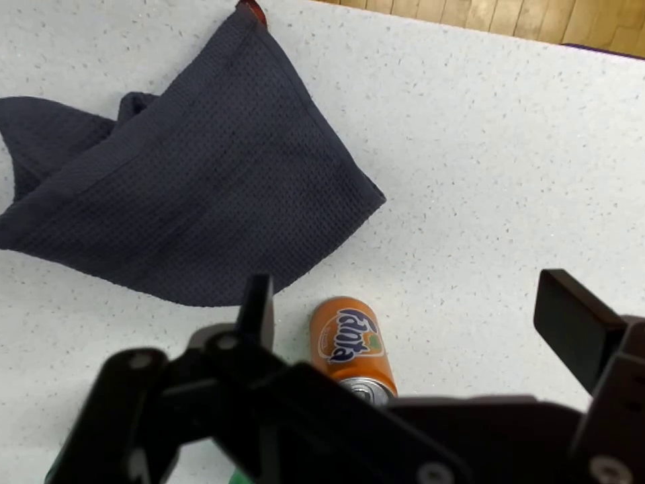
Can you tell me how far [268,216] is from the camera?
337mm

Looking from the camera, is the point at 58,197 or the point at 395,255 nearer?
the point at 58,197

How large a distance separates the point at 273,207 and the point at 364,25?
0.441ft

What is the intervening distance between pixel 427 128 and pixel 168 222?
0.191 metres

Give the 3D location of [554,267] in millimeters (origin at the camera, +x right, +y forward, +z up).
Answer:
(187, 402, -21)

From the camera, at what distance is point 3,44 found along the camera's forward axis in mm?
322

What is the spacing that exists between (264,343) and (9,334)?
1.218ft

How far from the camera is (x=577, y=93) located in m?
0.347

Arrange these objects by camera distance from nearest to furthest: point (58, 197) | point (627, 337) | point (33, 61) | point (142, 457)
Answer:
1. point (142, 457)
2. point (627, 337)
3. point (58, 197)
4. point (33, 61)

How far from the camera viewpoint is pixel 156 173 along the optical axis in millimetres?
307

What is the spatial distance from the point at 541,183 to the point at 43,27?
14.29 inches

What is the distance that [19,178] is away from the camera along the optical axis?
0.308 meters

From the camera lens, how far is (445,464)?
7.2cm

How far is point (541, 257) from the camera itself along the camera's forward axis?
1.301 feet

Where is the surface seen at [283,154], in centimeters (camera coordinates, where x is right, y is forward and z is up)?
(-2.6, 32.9, 5.9)

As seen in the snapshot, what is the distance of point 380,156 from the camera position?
14.19 inches

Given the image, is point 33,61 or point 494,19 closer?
point 33,61

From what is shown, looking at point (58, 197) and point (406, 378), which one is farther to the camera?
point (406, 378)

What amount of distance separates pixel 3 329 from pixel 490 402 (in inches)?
16.91

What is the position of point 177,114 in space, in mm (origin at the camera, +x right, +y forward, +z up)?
(-92, 309, 80)

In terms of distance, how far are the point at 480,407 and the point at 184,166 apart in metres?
0.258

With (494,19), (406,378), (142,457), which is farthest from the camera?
(494,19)

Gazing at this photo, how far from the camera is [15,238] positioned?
0.303 meters
